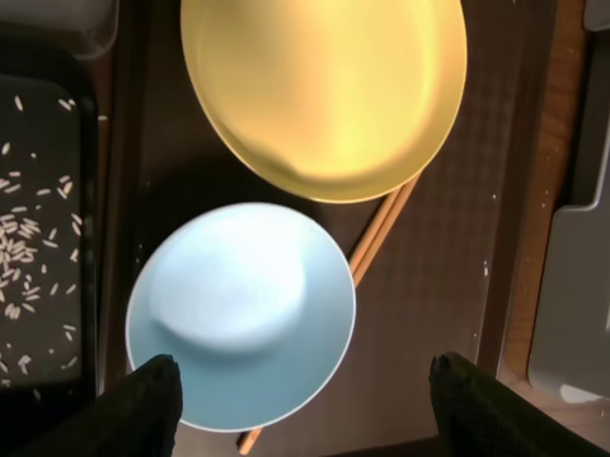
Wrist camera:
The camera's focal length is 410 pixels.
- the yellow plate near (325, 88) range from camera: 10 inches
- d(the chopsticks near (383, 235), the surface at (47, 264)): 8 inches
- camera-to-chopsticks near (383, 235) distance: 11 inches
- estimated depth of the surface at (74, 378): 9 inches
